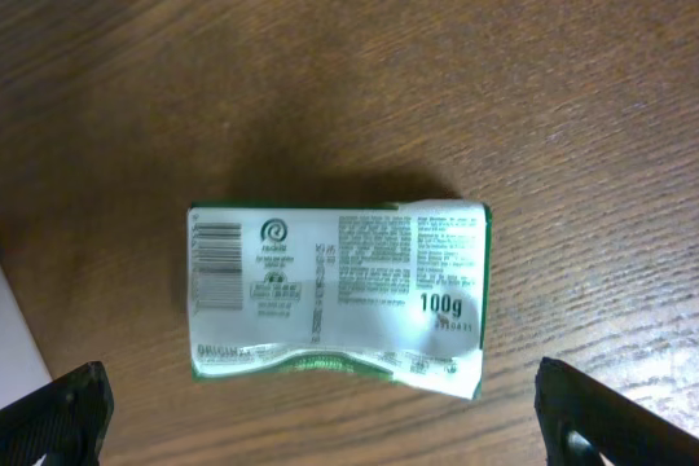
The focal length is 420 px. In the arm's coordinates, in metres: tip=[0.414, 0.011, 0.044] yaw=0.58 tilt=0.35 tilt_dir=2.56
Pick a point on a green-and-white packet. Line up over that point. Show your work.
Green-and-white packet: at (334, 289)
Going straight down, the gripper lands at: (325, 343)
Error right in the picture ~ 0.002 m
Error up in the picture ~ 0.016 m
Picture right, in the arm's axes = (cos(yaw), sin(yaw)) = (cos(0.58), sin(0.58)) = (0.836, 0.548)
Picture up, in the arm's axes = (-sin(yaw), cos(yaw)) = (-0.548, 0.836)
Move = error right * picture right + error up * picture up = 0.002 * (0.836, 0.548) + 0.016 * (-0.548, 0.836) = (-0.007, 0.014) m
Goal = tip + move = (0.414, 0.011) + (-0.007, 0.014) = (0.407, 0.025) m
Length of the move = sqrt((-0.007)**2 + 0.014**2) = 0.016 m
Lined up before the move (within 0.02 m)? 0.016 < 0.02, so yes
